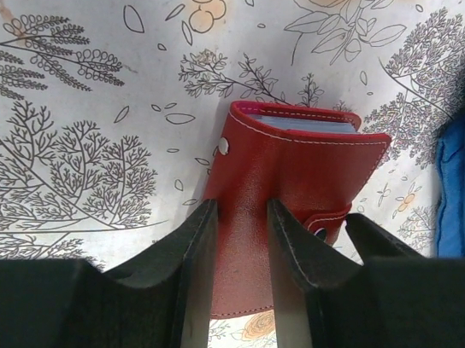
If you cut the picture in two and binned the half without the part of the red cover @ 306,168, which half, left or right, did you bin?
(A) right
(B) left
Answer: B
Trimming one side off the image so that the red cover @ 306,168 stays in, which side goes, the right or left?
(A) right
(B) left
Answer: B
